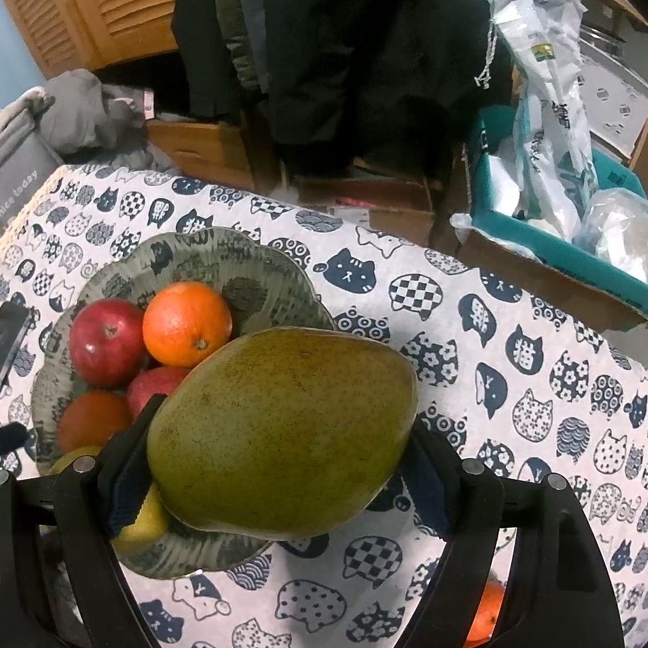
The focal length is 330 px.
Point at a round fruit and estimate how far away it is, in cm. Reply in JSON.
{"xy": [188, 318], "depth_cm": 20.0}
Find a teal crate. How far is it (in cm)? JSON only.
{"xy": [495, 124], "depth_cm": 34.1}
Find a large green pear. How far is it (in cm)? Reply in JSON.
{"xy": [279, 439], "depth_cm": 7.6}
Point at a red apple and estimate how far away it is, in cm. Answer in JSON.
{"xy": [106, 332], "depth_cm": 20.6}
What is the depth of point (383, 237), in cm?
24.6
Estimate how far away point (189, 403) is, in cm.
8.5
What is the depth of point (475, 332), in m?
0.191
